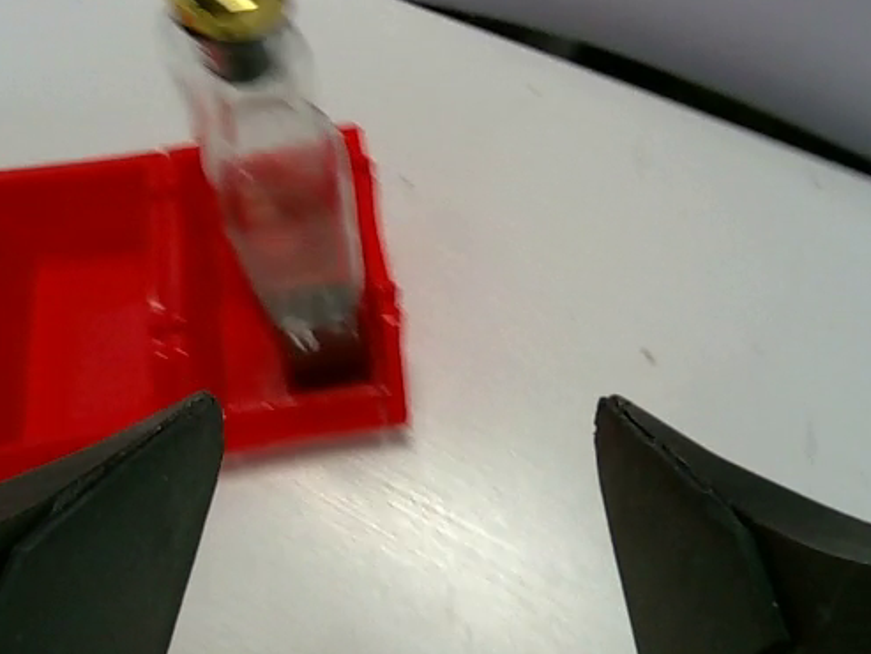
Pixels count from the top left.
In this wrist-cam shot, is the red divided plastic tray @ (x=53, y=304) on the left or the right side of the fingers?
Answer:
left
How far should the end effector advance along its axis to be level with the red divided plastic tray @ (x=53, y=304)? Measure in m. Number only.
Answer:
0.213
